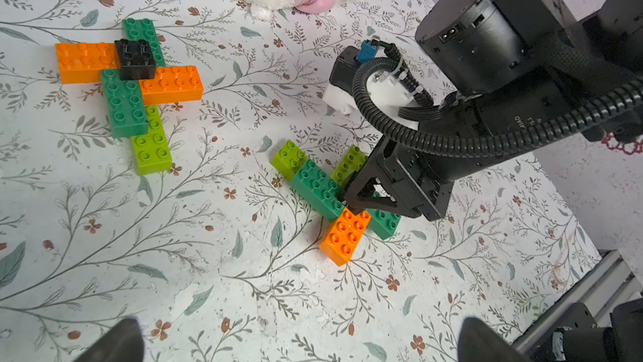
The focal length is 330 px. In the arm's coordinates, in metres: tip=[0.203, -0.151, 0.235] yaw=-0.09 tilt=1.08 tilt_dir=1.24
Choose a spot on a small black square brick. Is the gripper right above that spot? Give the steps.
Small black square brick: at (134, 59)
Spot straight below the gripper: (191, 357)
Error right in the picture ≈ -0.101 m
Error up in the picture ≈ 0.232 m
Picture right, in the arm's axes = (cos(yaw), sin(yaw)) = (cos(-0.09), sin(-0.09)) = (0.996, -0.090)
Picture up, in the arm's axes = (-sin(yaw), cos(yaw)) = (0.090, 0.996)
Move = error right × picture right + error up × picture up = -0.101 × (0.996, -0.090) + 0.232 × (0.090, 0.996) = (-0.080, 0.240) m
New position = tip + move = (0.203, -0.151) + (-0.080, 0.240) = (0.123, 0.089) m
Length of the move = √((-0.080)² + 0.240²) = 0.253 m
Lined up (within 0.02 m)? 0.253 ≥ 0.02, so no
